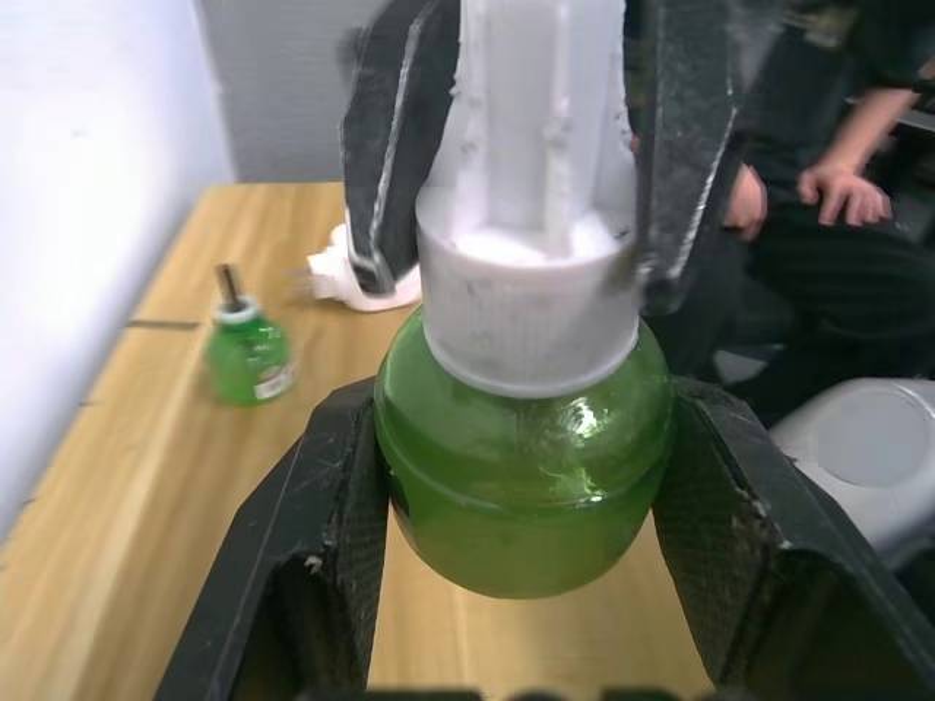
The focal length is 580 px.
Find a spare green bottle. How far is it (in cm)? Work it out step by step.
Position in the image: (247, 352)
Edges: (224, 263), (260, 403)
Size in pixels = sqrt((260 - 224)**2 + (403 - 263)**2) = 145 px
True size ~ 8.0 cm
Depth = focal length * true size / size in pixels = 580 * 8.0 / 145 = 32.0 cm
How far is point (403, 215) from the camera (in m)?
0.065
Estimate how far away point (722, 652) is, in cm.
6.7
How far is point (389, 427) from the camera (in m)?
0.073
